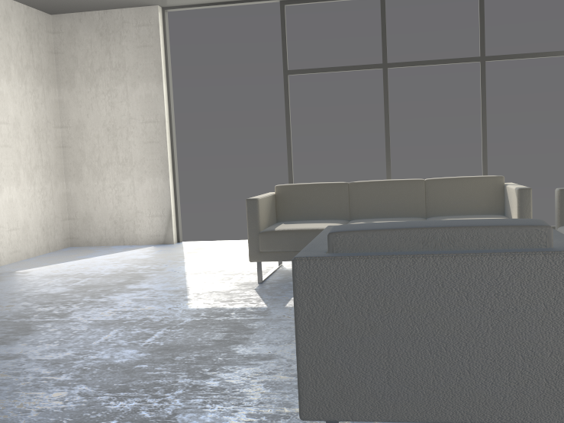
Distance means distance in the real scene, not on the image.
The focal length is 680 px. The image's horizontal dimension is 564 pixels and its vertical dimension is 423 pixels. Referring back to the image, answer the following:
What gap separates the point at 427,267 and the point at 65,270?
4.63 m

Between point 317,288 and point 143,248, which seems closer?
point 317,288

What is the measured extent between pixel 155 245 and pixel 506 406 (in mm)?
5932

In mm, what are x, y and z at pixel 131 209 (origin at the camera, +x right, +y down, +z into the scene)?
(-1618, -15, 7327)

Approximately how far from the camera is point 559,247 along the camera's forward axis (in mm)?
1683

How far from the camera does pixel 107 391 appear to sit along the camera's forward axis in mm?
2576

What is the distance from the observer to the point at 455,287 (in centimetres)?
167

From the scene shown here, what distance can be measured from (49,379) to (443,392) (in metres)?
1.73

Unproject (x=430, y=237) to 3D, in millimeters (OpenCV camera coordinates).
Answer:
(384, 67, 1737)

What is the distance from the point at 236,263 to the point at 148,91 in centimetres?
249

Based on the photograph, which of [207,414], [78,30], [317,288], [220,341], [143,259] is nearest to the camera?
[317,288]

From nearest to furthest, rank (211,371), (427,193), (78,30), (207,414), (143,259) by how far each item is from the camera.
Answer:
(207,414)
(211,371)
(427,193)
(143,259)
(78,30)

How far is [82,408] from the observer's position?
2409 mm

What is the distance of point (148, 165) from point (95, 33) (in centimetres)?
149

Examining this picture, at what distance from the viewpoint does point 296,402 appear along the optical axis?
2352mm

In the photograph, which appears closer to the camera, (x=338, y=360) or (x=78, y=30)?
(x=338, y=360)

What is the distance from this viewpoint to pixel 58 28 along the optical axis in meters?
7.30

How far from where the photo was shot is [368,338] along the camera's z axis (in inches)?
67.9

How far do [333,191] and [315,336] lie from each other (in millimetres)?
3416

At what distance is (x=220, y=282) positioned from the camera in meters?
4.81

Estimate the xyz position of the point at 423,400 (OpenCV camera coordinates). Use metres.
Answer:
(0.36, 0.48, 1.71)

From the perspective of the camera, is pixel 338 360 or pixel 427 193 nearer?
pixel 338 360

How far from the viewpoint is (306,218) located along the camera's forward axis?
204 inches
